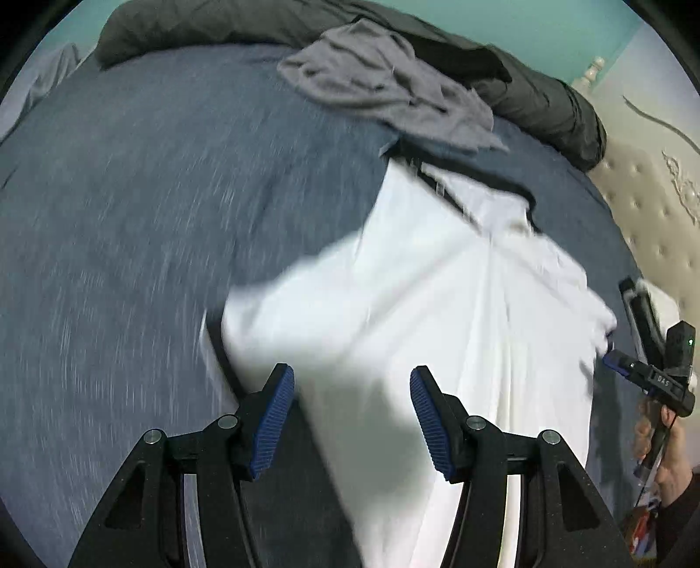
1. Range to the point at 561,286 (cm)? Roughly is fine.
Depth: 32 cm.
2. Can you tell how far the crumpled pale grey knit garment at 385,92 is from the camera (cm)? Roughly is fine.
The crumpled pale grey knit garment at 385,92 sits about 34 cm away.
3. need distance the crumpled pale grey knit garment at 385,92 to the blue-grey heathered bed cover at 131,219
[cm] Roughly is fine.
It comes to 40 cm.
